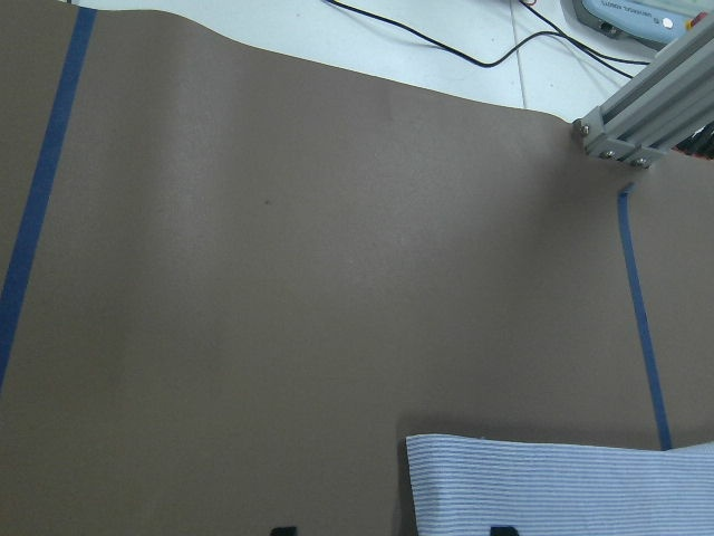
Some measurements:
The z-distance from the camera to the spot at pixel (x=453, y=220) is 35.5cm.
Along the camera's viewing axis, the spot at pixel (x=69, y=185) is 28.0cm out.
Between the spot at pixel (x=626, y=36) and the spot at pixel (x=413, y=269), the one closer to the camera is the spot at pixel (x=413, y=269).
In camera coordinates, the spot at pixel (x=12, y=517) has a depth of 22.2cm.
